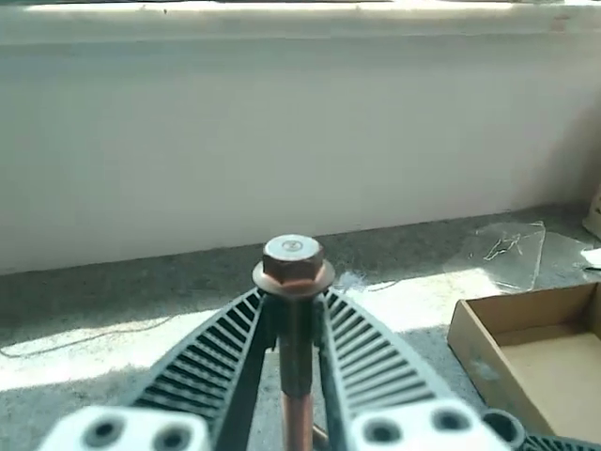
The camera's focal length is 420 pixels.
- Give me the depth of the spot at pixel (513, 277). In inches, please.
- About 18.4 in
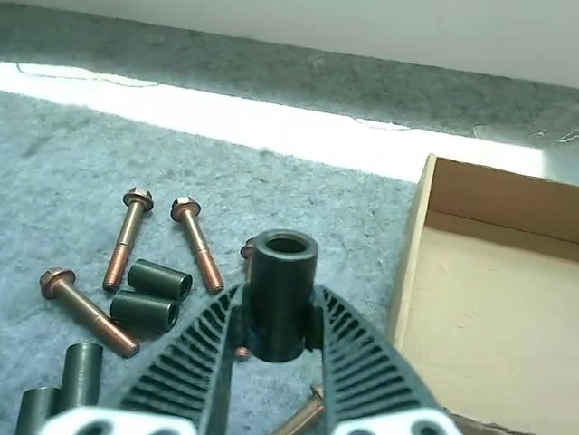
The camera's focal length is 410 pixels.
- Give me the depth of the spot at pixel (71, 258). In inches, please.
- About 10.6 in
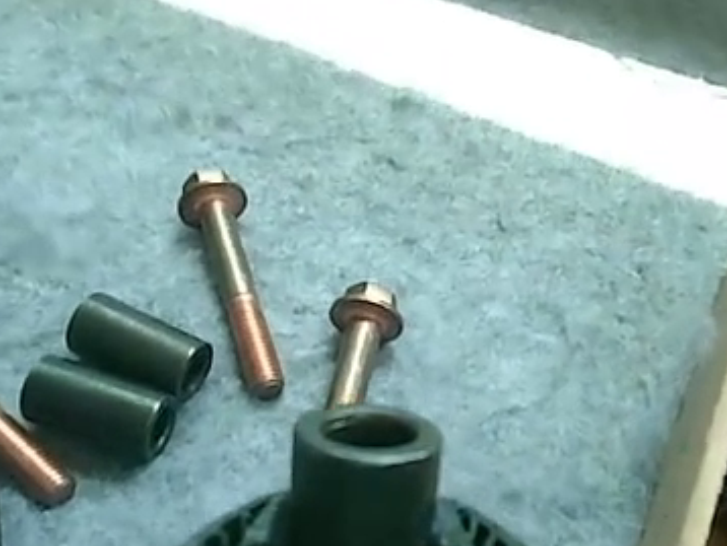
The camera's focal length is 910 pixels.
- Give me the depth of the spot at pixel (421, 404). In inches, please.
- About 9.7 in
